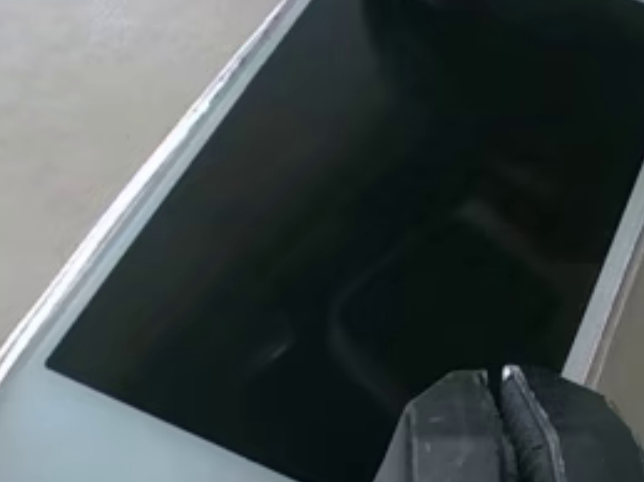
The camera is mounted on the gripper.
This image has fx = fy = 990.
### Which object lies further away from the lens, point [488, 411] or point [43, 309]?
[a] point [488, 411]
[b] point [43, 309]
b

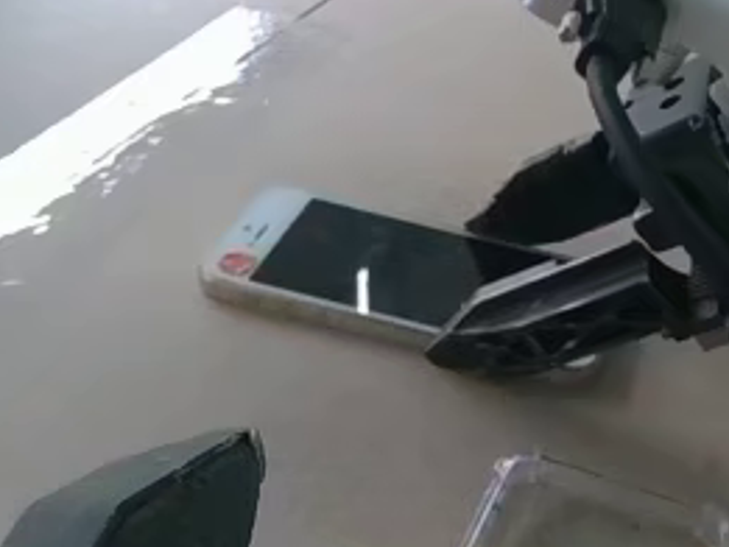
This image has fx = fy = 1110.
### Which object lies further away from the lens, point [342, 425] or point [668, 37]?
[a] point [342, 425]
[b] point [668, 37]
a

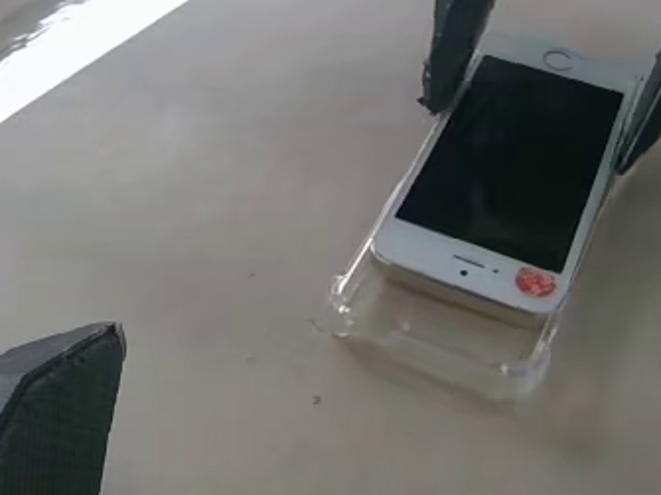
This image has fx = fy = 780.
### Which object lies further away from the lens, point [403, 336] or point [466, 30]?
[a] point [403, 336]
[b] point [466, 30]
b

